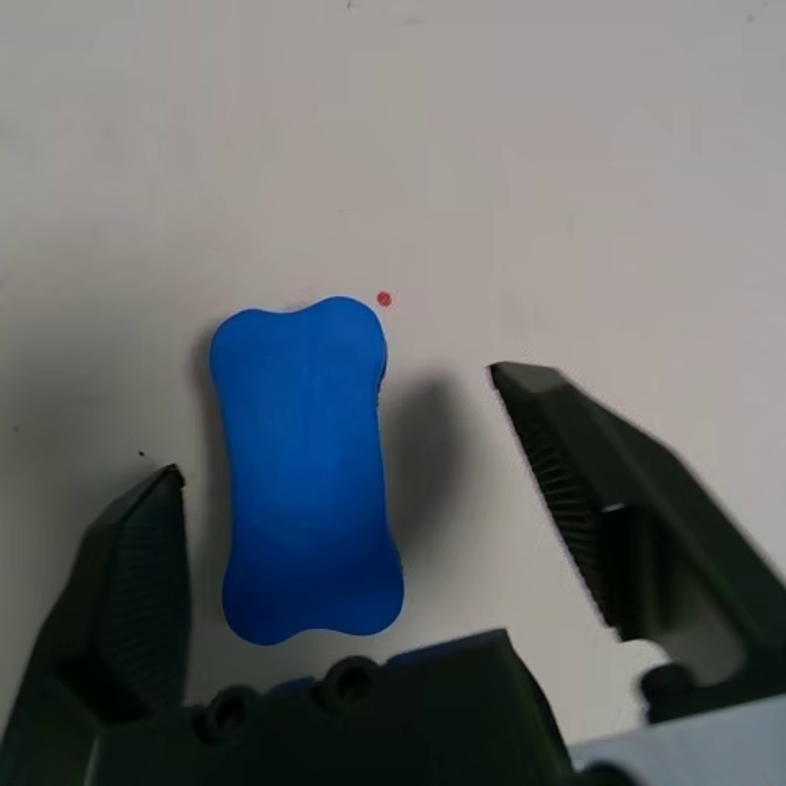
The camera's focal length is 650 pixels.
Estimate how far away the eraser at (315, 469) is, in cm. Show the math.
Real size ≈ 3.5 cm
Edge pixels: (229, 476), (383, 464)
Apparent size = √((383 − 229)² + (476 − 464)²) = 154 px
Distance = focal length × real size ÷ apparent size = 650 × 3.5 ÷ 154 = 14.8 cm
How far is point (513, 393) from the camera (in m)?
0.120
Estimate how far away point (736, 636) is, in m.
0.067
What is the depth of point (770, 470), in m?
0.175
